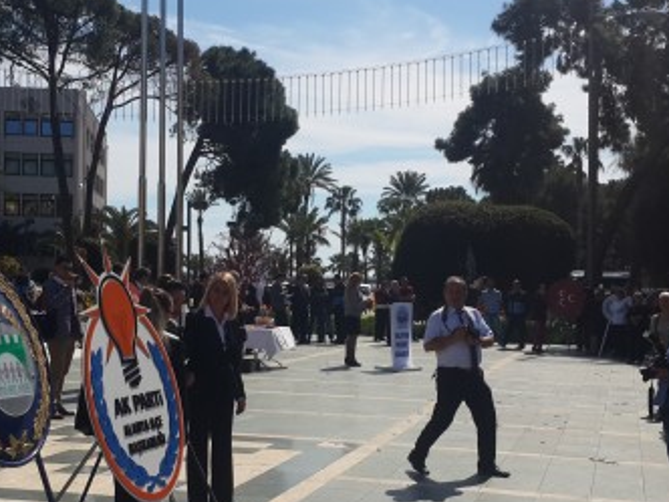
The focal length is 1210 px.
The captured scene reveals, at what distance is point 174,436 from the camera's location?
21.0 feet

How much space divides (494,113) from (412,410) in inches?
1853

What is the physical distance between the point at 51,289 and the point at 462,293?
16.9 feet

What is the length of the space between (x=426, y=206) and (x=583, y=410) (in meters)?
22.1

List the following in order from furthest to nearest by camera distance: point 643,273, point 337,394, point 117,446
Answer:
point 643,273, point 337,394, point 117,446

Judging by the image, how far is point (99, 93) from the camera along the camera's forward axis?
48.2 metres

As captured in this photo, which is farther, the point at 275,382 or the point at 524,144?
the point at 524,144

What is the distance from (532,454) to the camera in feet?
40.0

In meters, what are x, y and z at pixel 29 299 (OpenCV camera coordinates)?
(-3.85, 0.61, 15.07)

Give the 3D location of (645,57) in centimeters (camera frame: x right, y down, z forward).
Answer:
(975, -607, 3904)

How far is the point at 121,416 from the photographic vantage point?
5.84 meters

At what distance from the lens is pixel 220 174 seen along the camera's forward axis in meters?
63.5

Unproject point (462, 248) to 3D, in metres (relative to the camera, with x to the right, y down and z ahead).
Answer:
(3.77, -0.05, 36.31)

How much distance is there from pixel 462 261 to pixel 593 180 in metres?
5.67

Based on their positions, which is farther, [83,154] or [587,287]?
[83,154]

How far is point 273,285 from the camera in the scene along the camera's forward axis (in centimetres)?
2913

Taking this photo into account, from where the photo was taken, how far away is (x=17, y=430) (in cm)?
485

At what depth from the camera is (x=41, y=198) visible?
7852 centimetres

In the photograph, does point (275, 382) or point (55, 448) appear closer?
point (55, 448)

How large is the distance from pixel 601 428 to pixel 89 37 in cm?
3570

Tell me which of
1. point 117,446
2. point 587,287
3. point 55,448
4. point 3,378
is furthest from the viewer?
point 587,287

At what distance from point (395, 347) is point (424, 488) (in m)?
12.8

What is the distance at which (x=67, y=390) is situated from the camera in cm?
1690
